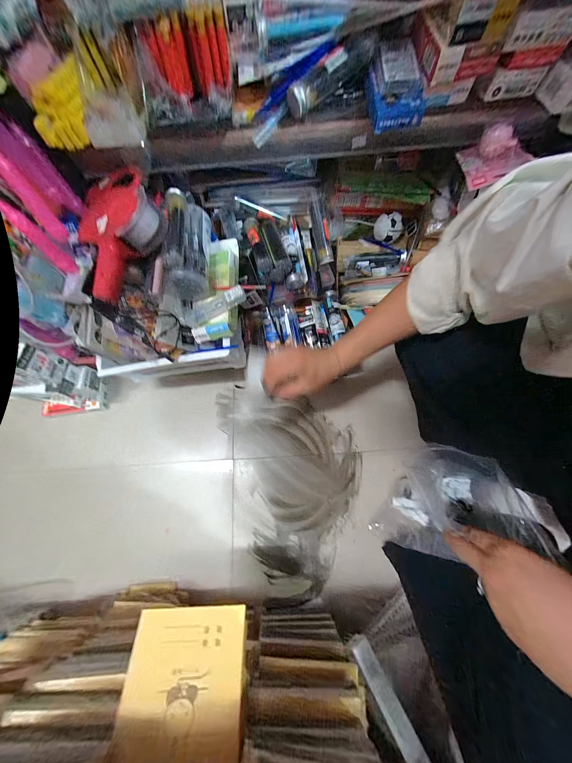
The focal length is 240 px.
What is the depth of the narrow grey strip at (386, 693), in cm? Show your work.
Edge pixels: (353, 637), (417, 762)
Real span ≈ 18.7 cm
Span in the image = √((417 - 353)² + (762 - 637)²) = 140 px
Depth = focal length × real span / span in the image = 240 × 18.7 / 140 = 32.1 cm
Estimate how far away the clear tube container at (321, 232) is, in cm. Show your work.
Edge pixels: (314, 193), (326, 264)
Real span ≈ 15.4 cm
Span in the image = √((326 - 314)² + (264 - 193)²) = 72 px
Depth = focal length × real span / span in the image = 240 × 15.4 / 72 = 51.3 cm
